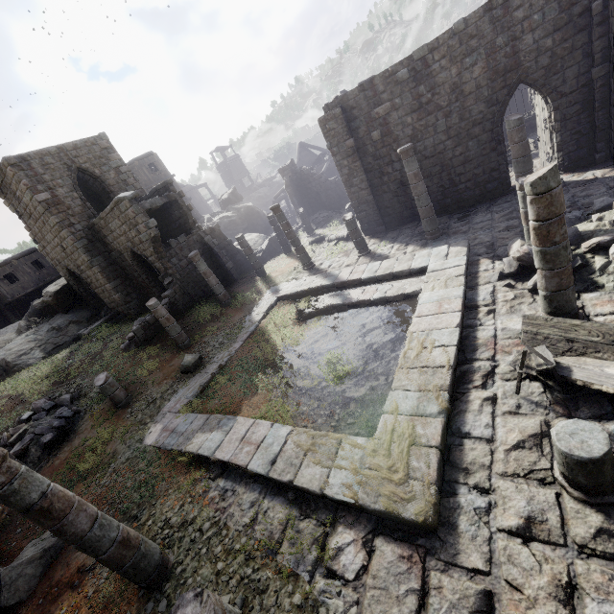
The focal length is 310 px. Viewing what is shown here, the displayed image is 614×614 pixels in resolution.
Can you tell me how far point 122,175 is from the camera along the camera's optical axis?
20516mm

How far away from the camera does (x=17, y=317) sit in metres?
28.8

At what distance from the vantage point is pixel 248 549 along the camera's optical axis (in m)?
5.71

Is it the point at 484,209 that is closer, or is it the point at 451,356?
the point at 451,356

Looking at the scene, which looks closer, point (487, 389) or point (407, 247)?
point (487, 389)

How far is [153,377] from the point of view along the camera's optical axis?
43.3 feet

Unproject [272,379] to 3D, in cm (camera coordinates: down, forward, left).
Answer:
(237, 1005, 112)

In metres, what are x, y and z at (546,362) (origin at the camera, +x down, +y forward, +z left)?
(0.95, 5.31, -4.14)

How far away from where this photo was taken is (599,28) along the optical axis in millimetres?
9914

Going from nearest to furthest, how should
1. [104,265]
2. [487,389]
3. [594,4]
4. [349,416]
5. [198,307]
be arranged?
1. [487,389]
2. [349,416]
3. [594,4]
4. [198,307]
5. [104,265]

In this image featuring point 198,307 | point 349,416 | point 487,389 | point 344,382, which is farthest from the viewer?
point 198,307

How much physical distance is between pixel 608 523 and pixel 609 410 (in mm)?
1768

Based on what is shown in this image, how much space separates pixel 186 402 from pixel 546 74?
58.0 feet

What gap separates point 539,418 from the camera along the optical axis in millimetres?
5266

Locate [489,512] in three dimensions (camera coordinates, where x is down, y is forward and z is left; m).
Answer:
(3.05, 4.55, -2.71)

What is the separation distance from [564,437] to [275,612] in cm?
491

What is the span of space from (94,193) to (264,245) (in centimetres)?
1379

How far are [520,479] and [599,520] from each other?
35.9 inches

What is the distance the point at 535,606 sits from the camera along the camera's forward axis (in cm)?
362

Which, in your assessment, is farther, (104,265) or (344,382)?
(104,265)

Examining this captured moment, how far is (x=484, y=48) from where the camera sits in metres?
11.5

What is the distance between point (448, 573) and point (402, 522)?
0.81 m

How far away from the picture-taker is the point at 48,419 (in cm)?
1238
